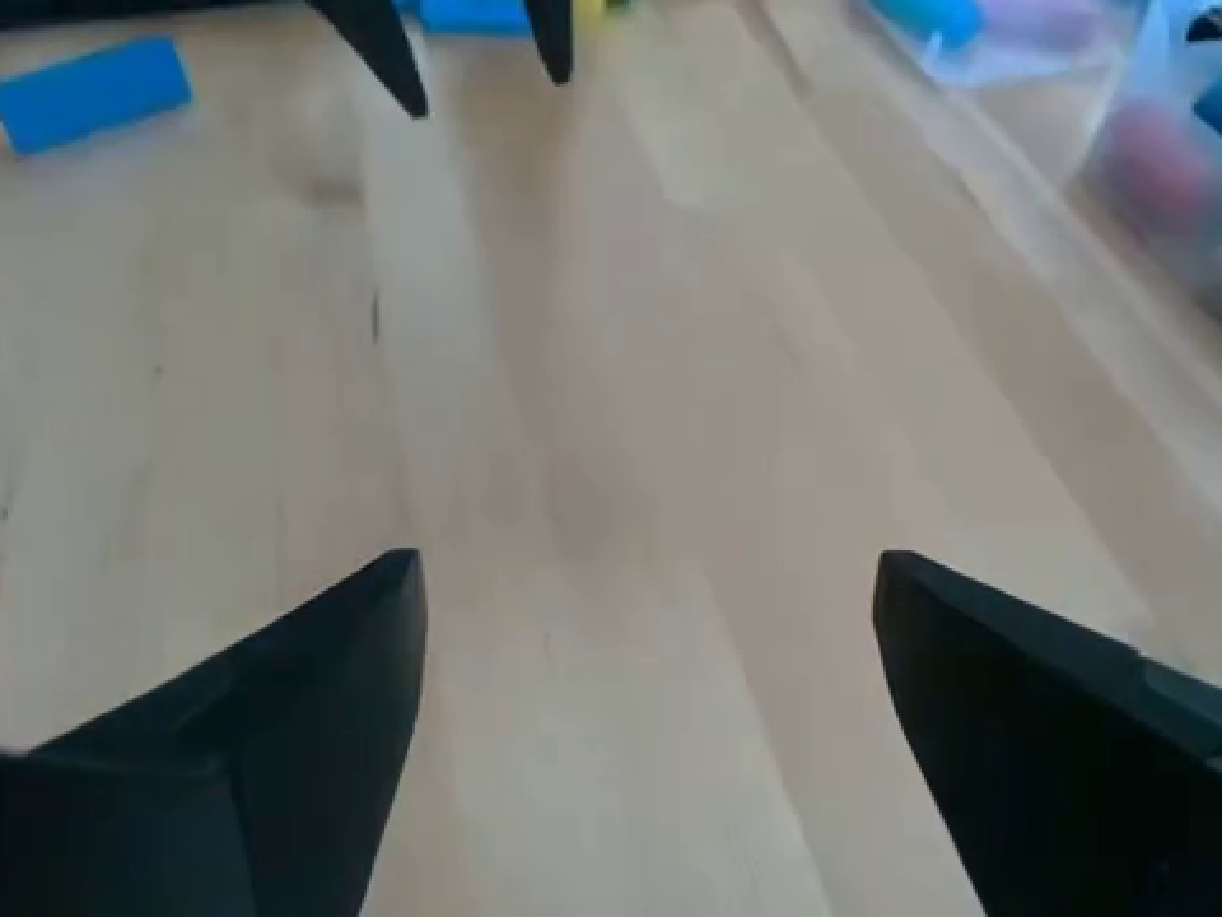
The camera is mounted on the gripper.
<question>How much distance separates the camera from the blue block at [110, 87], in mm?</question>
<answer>419 mm</answer>
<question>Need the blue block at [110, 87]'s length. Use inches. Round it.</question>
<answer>4 in</answer>
